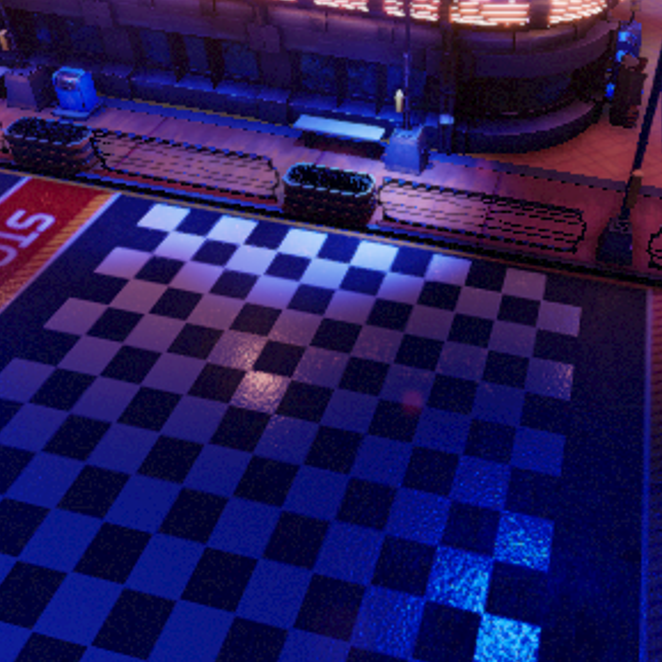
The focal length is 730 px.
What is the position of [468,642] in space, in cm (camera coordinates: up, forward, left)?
(-461, 1121, -214)

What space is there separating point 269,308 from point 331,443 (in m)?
3.92

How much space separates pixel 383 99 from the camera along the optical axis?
2069 centimetres

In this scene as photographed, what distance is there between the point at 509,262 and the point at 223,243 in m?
6.92

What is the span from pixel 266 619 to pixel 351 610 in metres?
1.27

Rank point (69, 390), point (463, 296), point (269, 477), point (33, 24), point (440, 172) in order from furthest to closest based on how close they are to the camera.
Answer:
point (33, 24) → point (440, 172) → point (463, 296) → point (69, 390) → point (269, 477)

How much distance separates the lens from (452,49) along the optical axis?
59.4 ft

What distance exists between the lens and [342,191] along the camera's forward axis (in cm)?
1799

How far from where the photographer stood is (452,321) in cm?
1589

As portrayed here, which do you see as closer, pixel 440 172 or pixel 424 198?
pixel 424 198

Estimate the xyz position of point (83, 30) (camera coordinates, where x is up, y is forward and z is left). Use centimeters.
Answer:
(916, 2296, 726)

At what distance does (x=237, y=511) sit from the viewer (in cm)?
1312

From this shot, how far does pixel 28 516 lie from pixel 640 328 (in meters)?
12.2

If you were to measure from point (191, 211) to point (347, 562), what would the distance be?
409 inches

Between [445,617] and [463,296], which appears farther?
[463,296]

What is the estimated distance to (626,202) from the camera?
608 inches

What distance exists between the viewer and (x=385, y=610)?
1168 cm

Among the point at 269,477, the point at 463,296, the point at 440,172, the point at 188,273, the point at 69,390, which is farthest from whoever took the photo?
the point at 440,172

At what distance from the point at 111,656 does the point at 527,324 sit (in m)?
9.67

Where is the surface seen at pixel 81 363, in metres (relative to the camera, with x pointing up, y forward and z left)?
(-0.54, 15.81, 4.80)

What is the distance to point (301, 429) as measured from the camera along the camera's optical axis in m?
14.2

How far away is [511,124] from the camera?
1985 centimetres
